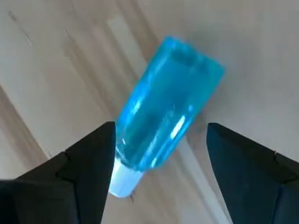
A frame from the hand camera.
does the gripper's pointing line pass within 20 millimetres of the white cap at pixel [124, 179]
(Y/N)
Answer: N.
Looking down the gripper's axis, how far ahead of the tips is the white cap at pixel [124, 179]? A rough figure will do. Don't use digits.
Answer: Eleven millimetres.
